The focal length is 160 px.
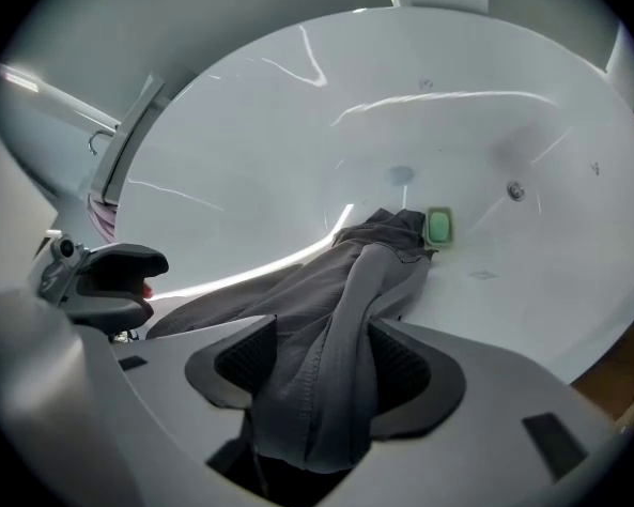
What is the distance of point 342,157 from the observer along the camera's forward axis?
0.492 meters

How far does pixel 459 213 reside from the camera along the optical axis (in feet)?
1.200

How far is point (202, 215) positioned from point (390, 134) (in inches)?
23.15

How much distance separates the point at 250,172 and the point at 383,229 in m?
0.413

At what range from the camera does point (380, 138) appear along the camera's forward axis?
0.417m

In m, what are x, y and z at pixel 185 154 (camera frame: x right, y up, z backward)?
(-0.349, 0.251, -0.312)

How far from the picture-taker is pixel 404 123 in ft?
1.168

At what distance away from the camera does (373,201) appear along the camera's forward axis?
0.490 m

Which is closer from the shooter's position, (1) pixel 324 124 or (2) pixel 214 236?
(2) pixel 214 236

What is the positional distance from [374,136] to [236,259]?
554mm

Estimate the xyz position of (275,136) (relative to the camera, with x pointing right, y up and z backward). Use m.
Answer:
(-0.130, 0.353, -0.413)

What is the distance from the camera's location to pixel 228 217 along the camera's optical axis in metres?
0.399

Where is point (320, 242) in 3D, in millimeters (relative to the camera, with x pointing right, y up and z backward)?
(11, 37, -537)

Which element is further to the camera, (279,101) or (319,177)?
(319,177)

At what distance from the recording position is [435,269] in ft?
1.140

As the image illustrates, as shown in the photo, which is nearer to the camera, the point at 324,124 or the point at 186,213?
the point at 186,213

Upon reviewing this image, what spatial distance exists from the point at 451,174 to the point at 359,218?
0.331 metres

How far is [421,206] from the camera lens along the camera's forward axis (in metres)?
0.419

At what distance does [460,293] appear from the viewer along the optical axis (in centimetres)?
27.8

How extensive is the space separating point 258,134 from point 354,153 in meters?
0.314

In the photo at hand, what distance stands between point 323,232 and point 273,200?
198 millimetres
